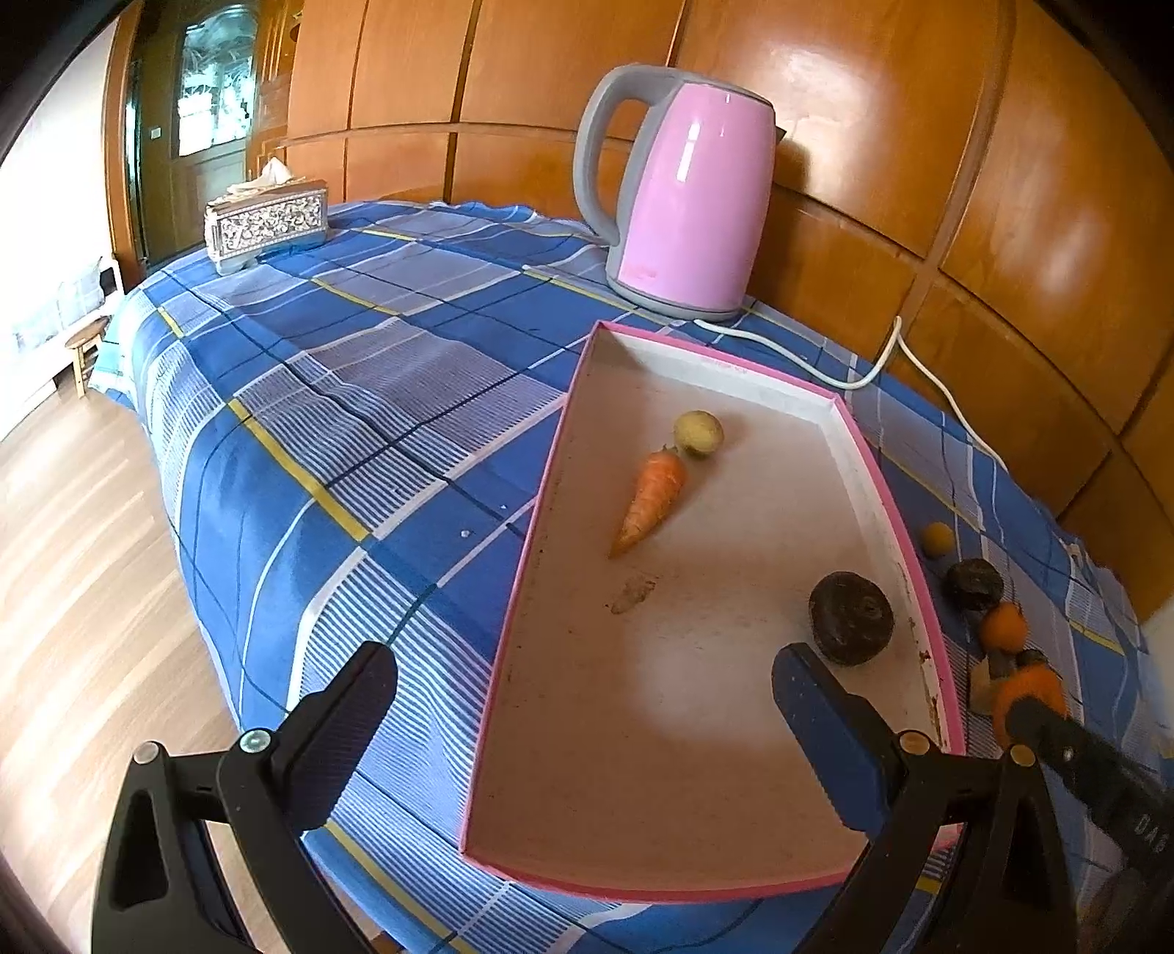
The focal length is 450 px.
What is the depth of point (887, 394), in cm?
40.8
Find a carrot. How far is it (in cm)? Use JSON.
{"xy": [662, 475], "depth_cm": 20.3}
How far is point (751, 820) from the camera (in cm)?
12.1
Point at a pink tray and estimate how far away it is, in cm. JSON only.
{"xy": [642, 766], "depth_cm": 13.2}
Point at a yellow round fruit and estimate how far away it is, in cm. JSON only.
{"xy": [935, 538], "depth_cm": 23.8}
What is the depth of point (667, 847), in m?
0.113
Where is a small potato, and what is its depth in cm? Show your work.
Location: (698, 432)
Edge pixels: (673, 433), (723, 433)
Apparent span = 723 - 673 = 50 px
Physical span ≈ 2.7 cm
Depth = focal length · physical span / apparent span = 450 · 2.7 / 50 = 24.3 cm
